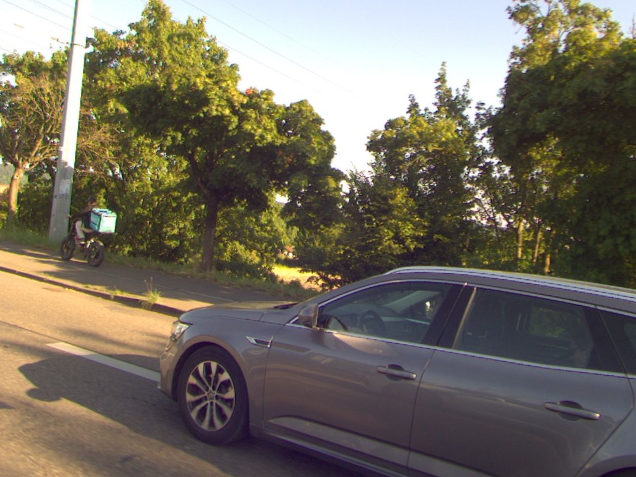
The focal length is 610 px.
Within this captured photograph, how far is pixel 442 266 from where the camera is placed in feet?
55.1

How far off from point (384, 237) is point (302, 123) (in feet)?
15.6

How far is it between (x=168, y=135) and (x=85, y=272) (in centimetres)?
348

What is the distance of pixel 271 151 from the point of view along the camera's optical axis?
14.2 m

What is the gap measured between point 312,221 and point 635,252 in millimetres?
6324

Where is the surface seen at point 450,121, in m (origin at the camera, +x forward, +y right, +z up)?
(13.17, 2.86, 2.43)

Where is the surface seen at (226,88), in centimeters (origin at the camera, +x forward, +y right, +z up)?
(1250, -190, 298)

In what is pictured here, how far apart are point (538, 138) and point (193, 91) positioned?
747 centimetres

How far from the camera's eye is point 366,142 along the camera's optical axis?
1324 centimetres

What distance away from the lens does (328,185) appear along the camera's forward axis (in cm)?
1290

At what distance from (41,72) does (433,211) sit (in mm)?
15401

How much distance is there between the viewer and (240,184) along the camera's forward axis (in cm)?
1411

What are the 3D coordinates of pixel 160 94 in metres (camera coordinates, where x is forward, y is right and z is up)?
(14.48, -3.77, 3.30)

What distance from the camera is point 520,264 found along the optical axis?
13088 millimetres

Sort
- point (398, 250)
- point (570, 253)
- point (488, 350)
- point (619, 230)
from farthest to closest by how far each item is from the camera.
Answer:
point (398, 250)
point (570, 253)
point (619, 230)
point (488, 350)

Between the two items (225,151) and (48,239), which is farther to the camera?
(48,239)

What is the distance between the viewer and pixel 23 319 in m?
7.74

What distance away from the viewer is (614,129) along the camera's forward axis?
889 centimetres

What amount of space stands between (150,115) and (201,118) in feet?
3.94

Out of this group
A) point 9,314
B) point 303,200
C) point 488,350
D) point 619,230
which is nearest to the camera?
point 488,350

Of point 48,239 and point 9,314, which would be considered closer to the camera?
point 9,314

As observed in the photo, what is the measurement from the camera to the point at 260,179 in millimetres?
13718
